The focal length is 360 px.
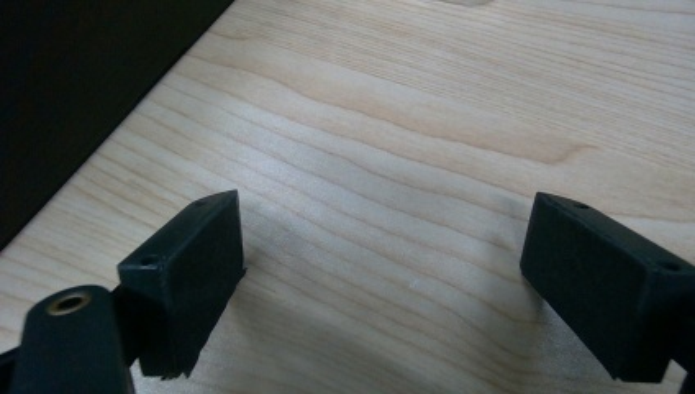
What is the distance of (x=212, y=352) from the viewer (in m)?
0.091

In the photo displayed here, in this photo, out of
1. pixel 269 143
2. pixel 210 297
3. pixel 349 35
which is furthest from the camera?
pixel 349 35

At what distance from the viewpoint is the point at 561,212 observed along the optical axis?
0.076m

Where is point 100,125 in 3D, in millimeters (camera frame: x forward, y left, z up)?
(117, 81, 24)

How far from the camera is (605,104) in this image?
0.128 meters

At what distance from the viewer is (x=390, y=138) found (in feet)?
0.400

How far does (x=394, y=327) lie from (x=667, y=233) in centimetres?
8.7

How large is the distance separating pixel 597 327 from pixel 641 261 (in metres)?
0.017

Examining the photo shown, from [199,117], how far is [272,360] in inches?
3.39

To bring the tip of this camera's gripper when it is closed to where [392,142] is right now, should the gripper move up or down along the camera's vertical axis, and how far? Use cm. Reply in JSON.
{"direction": "up", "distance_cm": 2.7}

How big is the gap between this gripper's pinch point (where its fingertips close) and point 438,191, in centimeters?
2.3

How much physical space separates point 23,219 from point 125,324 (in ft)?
0.245

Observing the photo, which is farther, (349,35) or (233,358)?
(349,35)

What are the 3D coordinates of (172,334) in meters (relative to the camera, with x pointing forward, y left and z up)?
(0.061, 0.030, -0.024)

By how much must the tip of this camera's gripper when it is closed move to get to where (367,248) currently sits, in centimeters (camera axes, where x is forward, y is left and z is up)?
(-0.8, 0.3, -0.7)

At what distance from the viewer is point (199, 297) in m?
0.070

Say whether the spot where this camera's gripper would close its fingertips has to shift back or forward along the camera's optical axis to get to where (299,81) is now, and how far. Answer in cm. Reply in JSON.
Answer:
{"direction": "forward", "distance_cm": 2.2}

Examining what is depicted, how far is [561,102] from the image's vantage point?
128 millimetres

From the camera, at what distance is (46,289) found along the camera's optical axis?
0.325 ft

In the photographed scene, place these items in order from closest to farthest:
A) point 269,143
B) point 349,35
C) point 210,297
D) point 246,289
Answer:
point 210,297 → point 246,289 → point 269,143 → point 349,35

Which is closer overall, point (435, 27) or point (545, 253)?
point (545, 253)

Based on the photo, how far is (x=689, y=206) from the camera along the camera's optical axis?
109 millimetres

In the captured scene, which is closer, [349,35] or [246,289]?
[246,289]

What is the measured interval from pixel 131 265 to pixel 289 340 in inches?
1.85

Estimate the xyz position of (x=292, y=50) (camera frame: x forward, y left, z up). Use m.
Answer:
(0.142, 0.021, 0.059)

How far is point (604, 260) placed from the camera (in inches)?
2.57

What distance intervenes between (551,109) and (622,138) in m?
0.025
